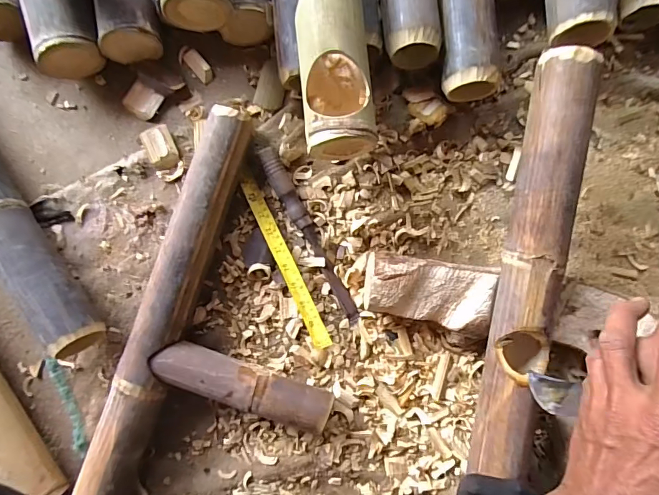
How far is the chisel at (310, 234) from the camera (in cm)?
50.8
